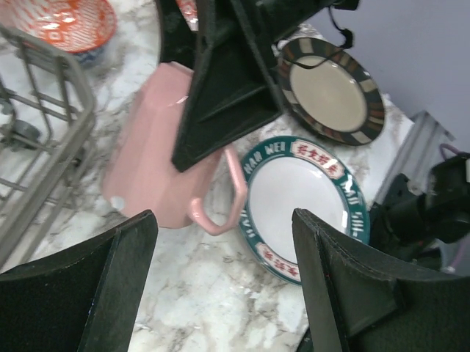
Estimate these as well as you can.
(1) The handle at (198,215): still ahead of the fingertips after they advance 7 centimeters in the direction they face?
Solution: No
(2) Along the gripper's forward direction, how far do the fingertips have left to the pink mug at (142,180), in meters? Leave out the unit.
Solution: 0.047
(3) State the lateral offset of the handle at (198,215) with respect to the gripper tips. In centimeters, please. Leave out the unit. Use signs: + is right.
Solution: -2.2
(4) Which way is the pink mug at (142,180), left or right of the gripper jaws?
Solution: left
